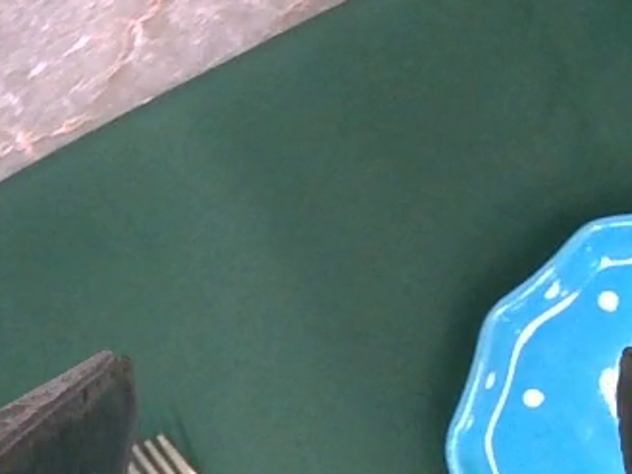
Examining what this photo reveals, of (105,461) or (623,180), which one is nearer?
(105,461)

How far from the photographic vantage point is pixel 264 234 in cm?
34.3

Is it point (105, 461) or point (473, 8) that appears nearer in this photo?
point (105, 461)

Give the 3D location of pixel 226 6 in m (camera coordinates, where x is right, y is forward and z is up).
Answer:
(-0.037, 0.364, 0.098)

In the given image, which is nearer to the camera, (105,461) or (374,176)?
(105,461)

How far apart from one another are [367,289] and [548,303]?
2.85 inches

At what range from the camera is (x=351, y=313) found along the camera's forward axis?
1.109ft

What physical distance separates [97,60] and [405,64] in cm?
13.3

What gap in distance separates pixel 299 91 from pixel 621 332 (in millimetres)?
161

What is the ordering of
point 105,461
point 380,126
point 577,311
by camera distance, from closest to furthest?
point 105,461
point 577,311
point 380,126

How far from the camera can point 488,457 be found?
0.316 metres

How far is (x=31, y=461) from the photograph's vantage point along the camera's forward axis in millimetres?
108

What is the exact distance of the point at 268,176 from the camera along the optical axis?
13.51 inches

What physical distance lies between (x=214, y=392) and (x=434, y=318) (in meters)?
0.094

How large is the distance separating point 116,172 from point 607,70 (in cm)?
20.4

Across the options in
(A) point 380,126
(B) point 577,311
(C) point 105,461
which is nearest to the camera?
(C) point 105,461

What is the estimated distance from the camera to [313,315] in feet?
1.113

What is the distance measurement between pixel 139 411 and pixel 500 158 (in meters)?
0.179

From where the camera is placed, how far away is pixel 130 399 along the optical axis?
0.153 metres

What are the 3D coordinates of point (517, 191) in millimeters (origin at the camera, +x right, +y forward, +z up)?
(82, 335, 18)

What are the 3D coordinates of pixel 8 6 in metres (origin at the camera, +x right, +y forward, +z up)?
(-0.132, 0.376, 0.099)

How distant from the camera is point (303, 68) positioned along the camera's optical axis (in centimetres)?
34.4

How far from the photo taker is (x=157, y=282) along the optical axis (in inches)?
13.60
